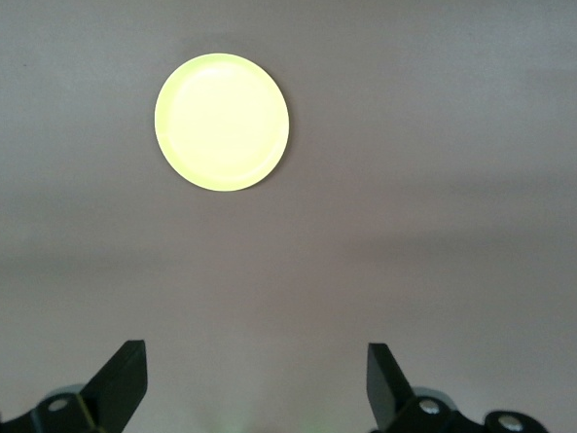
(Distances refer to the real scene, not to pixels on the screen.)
Now find how far pixel (401, 88) is from pixel (57, 378). -> The distance is about 740 millimeters.
Give me the direct distance from pixel (324, 199) to pixel (297, 277). -> It's about 132 millimeters.
Tell me how far into the scene pixel (82, 331) sits, measured from the camera. -> It's roughly 626 millimeters from the lens.
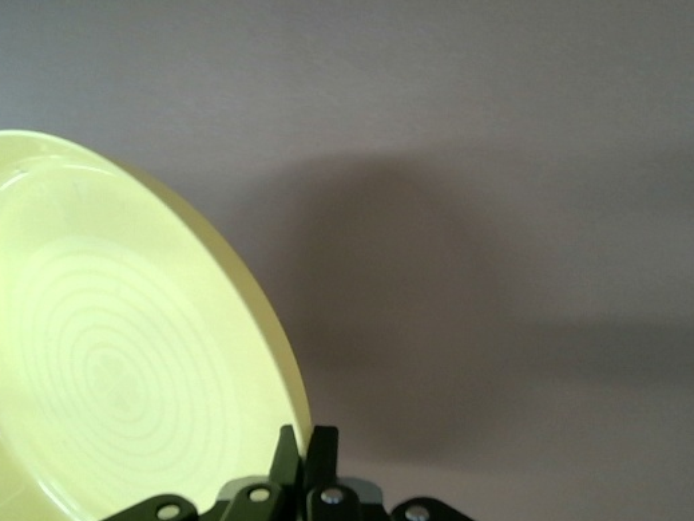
Now find how far pixel (56, 375) is from pixel (682, 212). -> The distance is about 288 millimeters.
Give me the direct distance from pixel (286, 311) to pixel (427, 154). -> It's about 127 millimeters.
Tell me how far into the scene pixel (38, 360) sits, measured from the camera. -> It's roughly 217 millimeters from the lens.
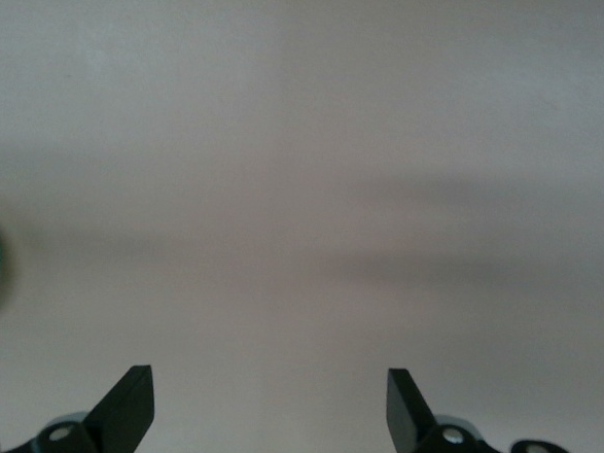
Now find how far pixel (135, 410) is from pixel (61, 83). -> The distance is about 407 millimeters.
Give me the direct distance from pixel (505, 329) to pixel (183, 354). -> It's about 409 millimeters.
Tell me how far into the scene pixel (183, 354) sits, measured from the camera. -> It's roughly 509 millimeters from the lens.
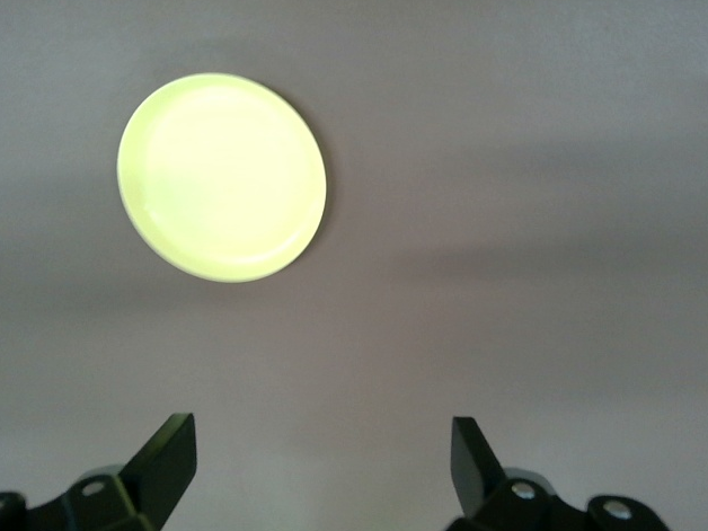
Now find how far pixel (221, 139) is from pixel (435, 133). -> The distance is about 191 millimeters.
Give me the direct distance from pixel (360, 245) to pixel (407, 85). -> It's about 151 millimeters.
Tell me how far into the scene pixel (353, 270) sits, measured from the camera. -> It's roughly 438 millimeters from the lens.
